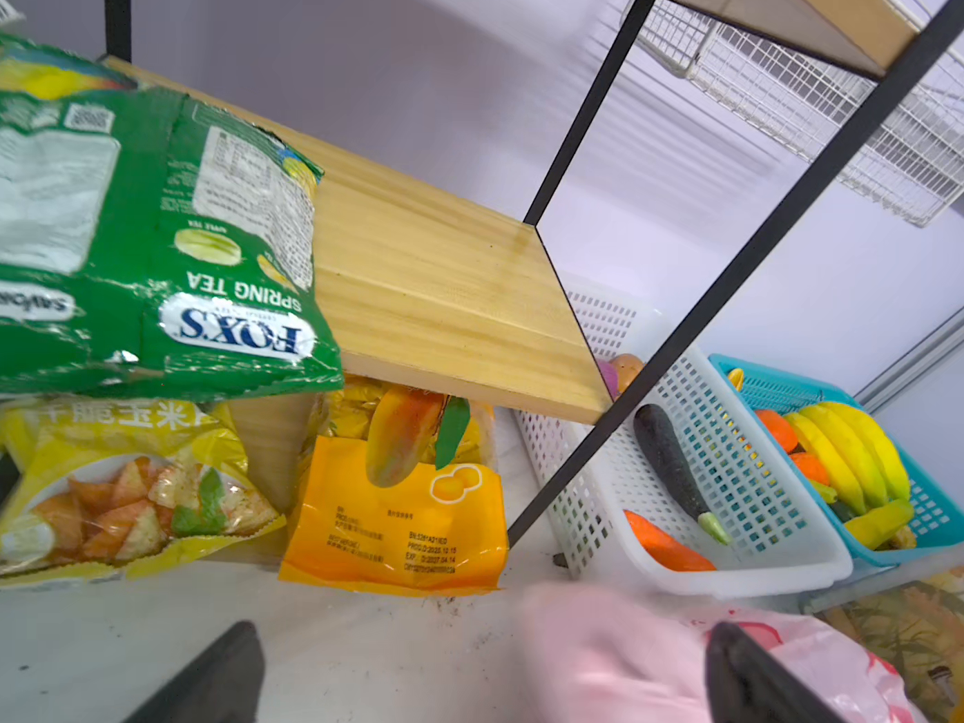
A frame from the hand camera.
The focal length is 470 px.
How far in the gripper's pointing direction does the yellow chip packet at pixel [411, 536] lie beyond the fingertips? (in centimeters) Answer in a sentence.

The yellow chip packet at pixel [411, 536] lies ahead of the gripper tips, along the gripper axis, by 15.0 cm.

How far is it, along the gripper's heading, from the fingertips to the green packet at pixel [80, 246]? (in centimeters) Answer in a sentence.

To be level with the green packet at pixel [80, 246], the gripper must still advance 7.3 cm.

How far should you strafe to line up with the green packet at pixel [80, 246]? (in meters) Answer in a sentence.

Taken left-right from the claw, the green packet at pixel [80, 246] is located 0.113 m to the left.

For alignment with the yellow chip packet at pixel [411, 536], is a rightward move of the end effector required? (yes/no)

No

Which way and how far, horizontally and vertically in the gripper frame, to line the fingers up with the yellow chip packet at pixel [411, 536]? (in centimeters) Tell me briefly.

You'd move 4.4 cm to the left and 11.3 cm down.

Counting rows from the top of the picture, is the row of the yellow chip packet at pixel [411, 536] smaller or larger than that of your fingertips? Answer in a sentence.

The row number is smaller for the yellow chip packet at pixel [411, 536].

